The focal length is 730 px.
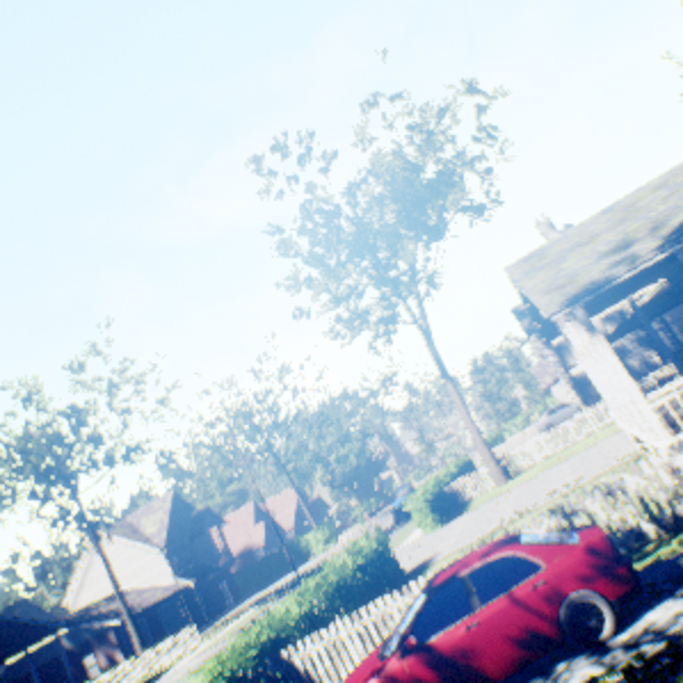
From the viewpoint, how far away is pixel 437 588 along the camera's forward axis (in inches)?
452

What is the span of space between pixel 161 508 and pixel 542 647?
62.3 metres

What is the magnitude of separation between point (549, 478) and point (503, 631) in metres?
22.5

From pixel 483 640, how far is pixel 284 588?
44731mm

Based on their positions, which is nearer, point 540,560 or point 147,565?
point 540,560

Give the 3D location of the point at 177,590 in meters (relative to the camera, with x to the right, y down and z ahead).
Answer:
(-13.40, 19.29, 61.77)

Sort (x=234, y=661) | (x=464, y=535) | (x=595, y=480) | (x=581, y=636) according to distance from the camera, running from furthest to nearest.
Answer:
(x=464, y=535), (x=595, y=480), (x=234, y=661), (x=581, y=636)

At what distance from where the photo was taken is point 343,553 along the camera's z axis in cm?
2447

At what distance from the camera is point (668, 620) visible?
34.4 feet

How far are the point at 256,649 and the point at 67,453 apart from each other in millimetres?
34441

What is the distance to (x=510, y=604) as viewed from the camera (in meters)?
11.1

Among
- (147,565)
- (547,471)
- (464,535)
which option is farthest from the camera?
(147,565)

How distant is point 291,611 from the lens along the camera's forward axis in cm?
1833

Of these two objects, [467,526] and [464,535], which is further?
[467,526]

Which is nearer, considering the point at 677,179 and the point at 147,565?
the point at 677,179

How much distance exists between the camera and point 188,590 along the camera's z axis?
65.6 metres

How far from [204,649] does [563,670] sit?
34.2 metres

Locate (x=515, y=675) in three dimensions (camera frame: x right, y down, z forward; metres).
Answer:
(2.46, 4.68, 11.67)

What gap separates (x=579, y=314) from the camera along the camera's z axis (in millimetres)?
16782

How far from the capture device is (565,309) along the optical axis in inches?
644

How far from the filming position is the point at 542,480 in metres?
33.1

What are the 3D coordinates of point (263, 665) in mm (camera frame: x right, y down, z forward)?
(-1627, 6328, 15847)

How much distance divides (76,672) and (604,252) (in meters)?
51.5
